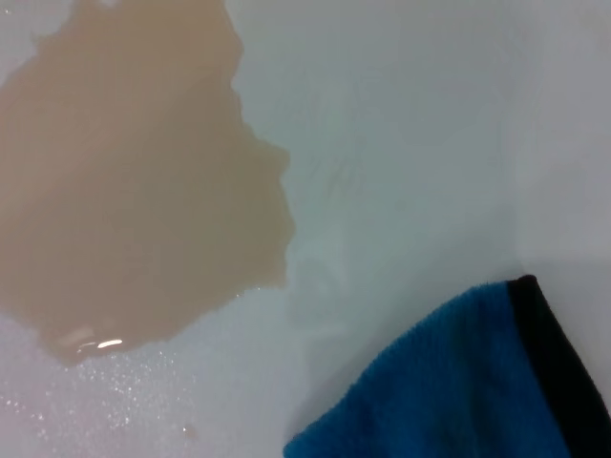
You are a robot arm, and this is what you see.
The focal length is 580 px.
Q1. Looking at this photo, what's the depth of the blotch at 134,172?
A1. Maybe 248 mm.

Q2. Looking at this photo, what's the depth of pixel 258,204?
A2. Maybe 247 mm.

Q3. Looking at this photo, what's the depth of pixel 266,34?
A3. Maybe 241 mm.

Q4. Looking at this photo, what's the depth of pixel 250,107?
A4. Maybe 238 mm.

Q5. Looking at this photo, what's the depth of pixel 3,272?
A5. Maybe 246 mm.

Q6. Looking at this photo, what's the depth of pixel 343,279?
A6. Maybe 245 mm.

